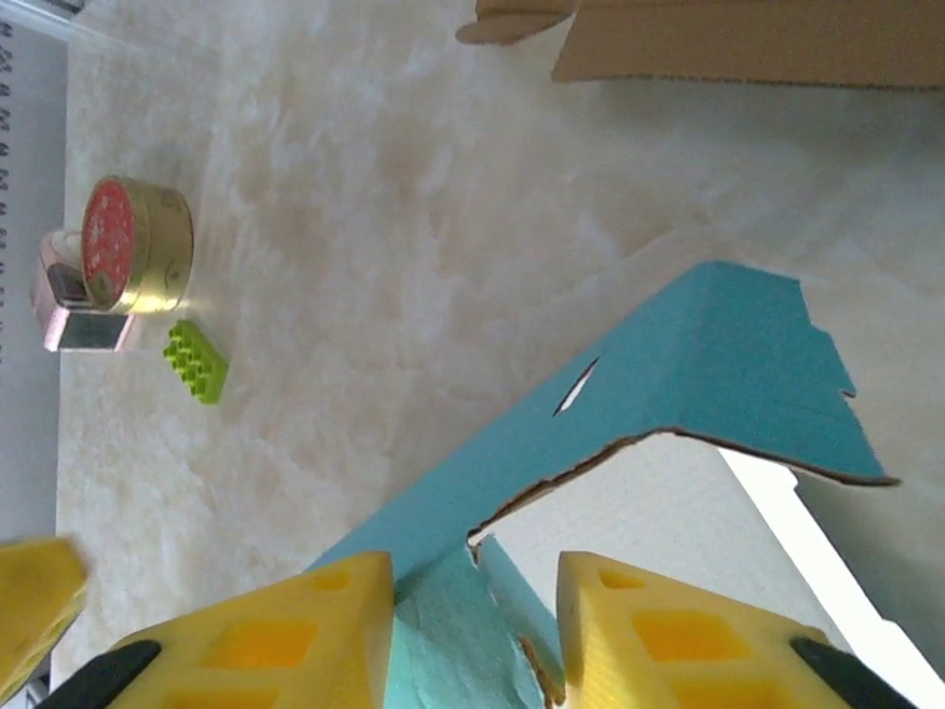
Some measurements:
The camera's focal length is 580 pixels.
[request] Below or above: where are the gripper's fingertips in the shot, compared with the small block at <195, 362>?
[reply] below
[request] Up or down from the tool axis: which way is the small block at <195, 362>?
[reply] down
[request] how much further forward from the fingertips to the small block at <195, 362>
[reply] 279 mm
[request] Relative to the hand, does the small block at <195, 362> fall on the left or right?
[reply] left
